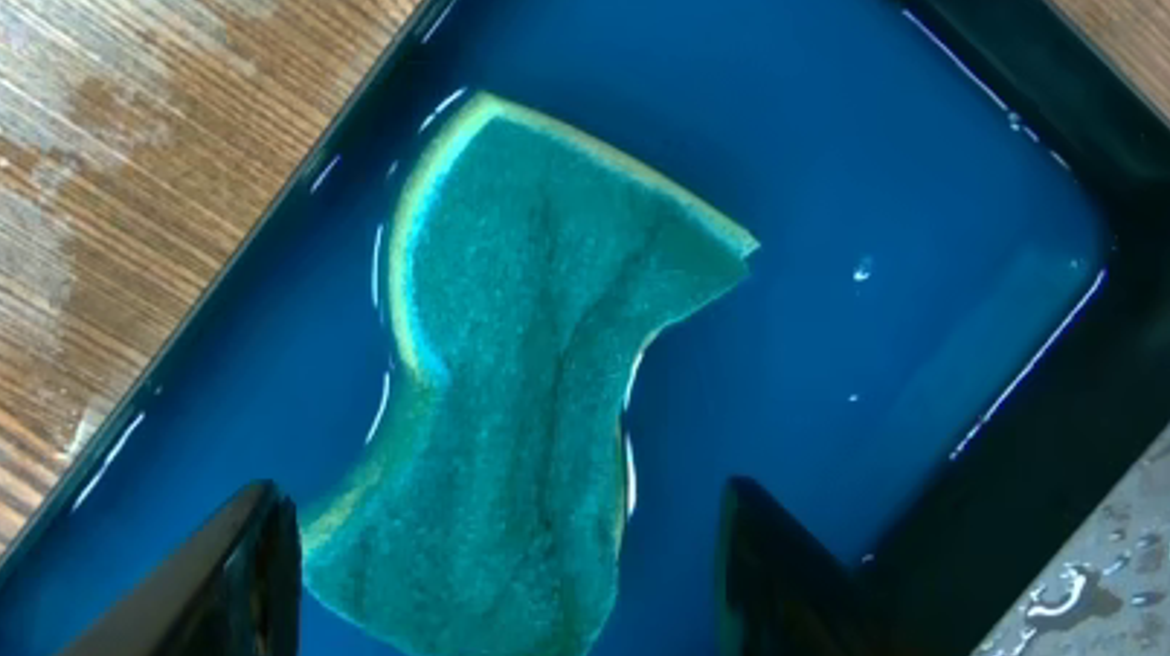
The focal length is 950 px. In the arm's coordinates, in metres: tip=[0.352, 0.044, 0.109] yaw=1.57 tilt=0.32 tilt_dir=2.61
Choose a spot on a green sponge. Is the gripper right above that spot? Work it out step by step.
Green sponge: pixel (553, 253)
Where the gripper would land: (423, 282)
Error right in the picture ≈ 0.026 m
Error up in the picture ≈ 0.006 m
Picture right, in the arm's axes = (cos(yaw), sin(yaw)) = (cos(1.57), sin(1.57)) = (0.001, 1.000)
Picture up, in the arm's axes = (-sin(yaw), cos(yaw)) = (-1.000, 0.001)
Move = error right × picture right + error up × picture up = 0.026 × (0.001, 1.000) + 0.006 × (-1.000, 0.001) = (-0.006, 0.026) m
Goal = tip + move = (0.352, 0.044) + (-0.006, 0.026) = (0.346, 0.070) m
Length of the move = √((-0.006)² + 0.026²) = 0.027 m
Lined up (within 0.02 m)? 0.027 ≥ 0.02, so no
